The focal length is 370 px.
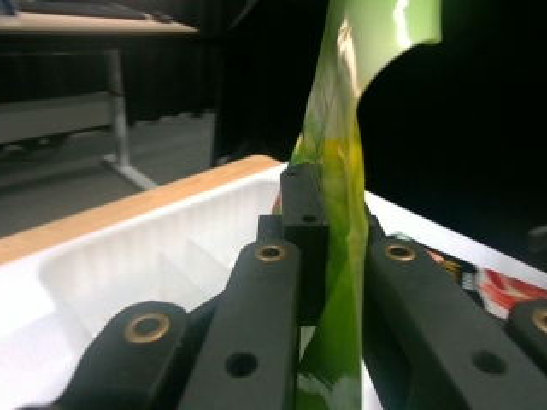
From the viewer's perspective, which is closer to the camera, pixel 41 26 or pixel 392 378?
pixel 392 378

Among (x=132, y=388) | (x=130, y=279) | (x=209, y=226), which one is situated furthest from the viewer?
(x=209, y=226)

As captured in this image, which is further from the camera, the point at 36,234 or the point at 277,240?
the point at 36,234

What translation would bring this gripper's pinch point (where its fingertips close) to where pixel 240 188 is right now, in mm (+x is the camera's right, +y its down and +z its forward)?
(-47, -18, 263)

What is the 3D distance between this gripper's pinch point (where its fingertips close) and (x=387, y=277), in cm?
4.5

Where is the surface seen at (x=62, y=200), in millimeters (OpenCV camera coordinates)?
(-897, -18, 1610)

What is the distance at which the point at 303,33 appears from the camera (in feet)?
4.281

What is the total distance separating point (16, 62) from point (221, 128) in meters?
1.048

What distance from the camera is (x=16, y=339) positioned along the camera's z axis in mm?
304

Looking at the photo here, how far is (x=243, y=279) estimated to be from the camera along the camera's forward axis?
0.226ft

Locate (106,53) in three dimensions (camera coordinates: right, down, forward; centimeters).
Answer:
(-71.4, -65.0, 161.7)

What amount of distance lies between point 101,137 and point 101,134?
0.058 m

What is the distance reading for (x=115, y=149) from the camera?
184.9cm

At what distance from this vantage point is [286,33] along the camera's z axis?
1.355 m

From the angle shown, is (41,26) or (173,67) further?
(173,67)

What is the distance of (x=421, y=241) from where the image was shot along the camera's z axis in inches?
19.35

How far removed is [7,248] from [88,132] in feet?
6.662

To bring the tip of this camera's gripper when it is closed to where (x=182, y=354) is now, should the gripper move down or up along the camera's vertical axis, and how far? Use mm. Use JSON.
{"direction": "down", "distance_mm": 21}

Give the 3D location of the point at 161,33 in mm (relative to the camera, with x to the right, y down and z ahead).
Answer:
(-349, -537, 1170)

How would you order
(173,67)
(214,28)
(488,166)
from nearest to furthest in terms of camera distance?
(488,166)
(214,28)
(173,67)

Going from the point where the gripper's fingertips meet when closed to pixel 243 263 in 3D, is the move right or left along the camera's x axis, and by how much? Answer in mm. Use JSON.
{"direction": "left", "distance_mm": 20}

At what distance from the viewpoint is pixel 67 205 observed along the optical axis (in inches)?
62.32

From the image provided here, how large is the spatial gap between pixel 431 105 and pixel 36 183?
65.23 inches

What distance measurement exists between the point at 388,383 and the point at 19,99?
2.184 meters

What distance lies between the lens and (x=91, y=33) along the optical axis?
1022mm

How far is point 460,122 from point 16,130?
5.341 ft

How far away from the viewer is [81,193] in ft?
5.483
